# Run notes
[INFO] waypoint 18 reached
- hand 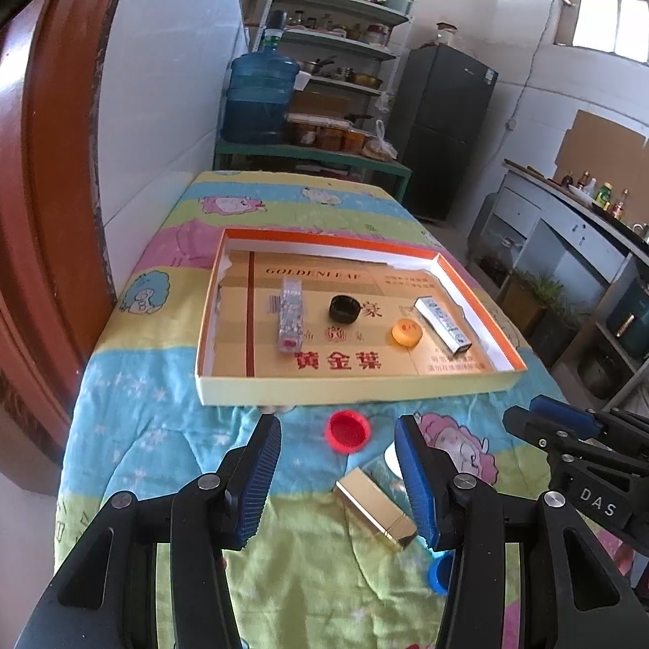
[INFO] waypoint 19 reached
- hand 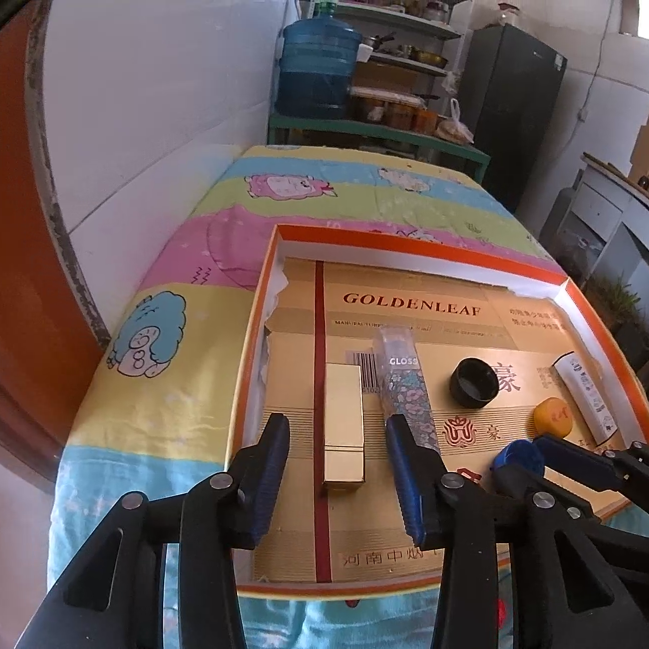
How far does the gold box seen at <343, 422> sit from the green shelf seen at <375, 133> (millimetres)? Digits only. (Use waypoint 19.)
1053

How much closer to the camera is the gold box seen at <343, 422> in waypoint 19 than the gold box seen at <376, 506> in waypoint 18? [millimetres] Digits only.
32

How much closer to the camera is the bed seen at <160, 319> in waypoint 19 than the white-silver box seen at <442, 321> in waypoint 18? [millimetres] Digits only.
142

